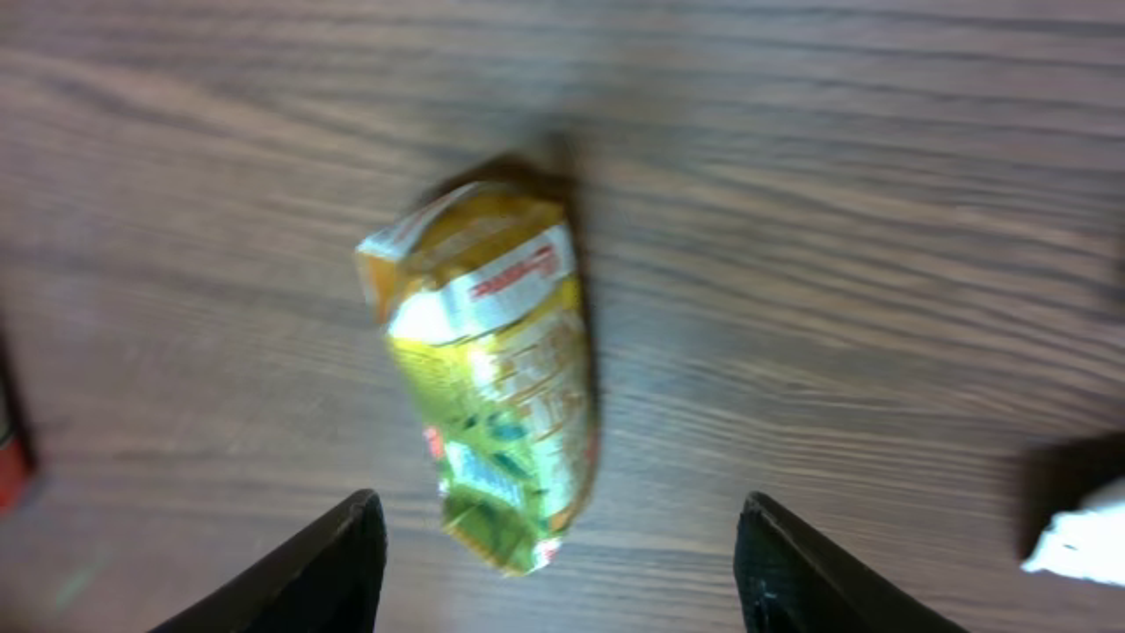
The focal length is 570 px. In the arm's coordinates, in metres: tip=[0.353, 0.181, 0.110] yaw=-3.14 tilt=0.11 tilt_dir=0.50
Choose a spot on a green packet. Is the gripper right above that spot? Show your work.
Green packet: at (466, 266)
Spot straight below the gripper: (590, 261)
Error right in the picture ≈ -0.031 m
Error up in the picture ≈ 0.016 m
Picture right, in the arm's axes = (cos(yaw), sin(yaw)) = (cos(-3.14), sin(-3.14)) = (-1.000, -0.002)
Picture up, in the arm's axes = (-sin(yaw), cos(yaw)) = (0.002, -1.000)
Move = error right · picture right + error up · picture up = -0.031 · (-1.000, -0.002) + 0.016 · (0.002, -1.000) = (0.031, -0.016) m
New position = tip + move = (0.353, 0.181) + (0.031, -0.016) = (0.384, 0.165) m
Length of the move = √(0.031² + (-0.016)²) = 0.035 m
Lined up (within 0.02 m)? 0.035 ≥ 0.02, so no
